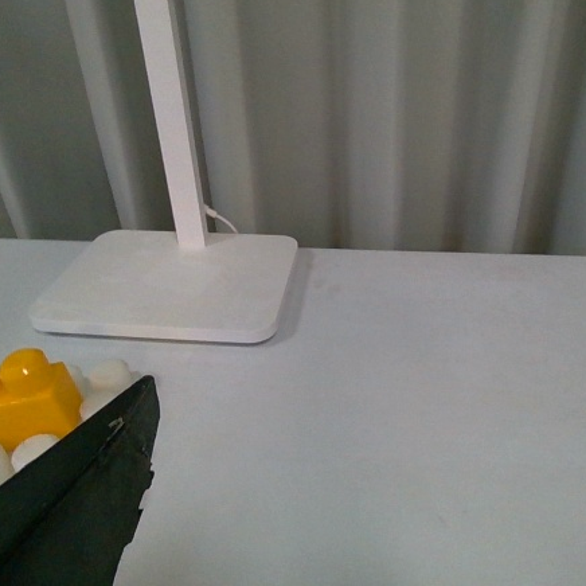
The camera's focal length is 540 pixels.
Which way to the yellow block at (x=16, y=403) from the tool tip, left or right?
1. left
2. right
1
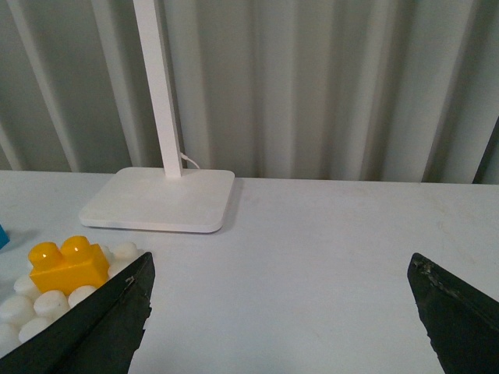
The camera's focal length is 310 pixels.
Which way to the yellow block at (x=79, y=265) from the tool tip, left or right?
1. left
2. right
1
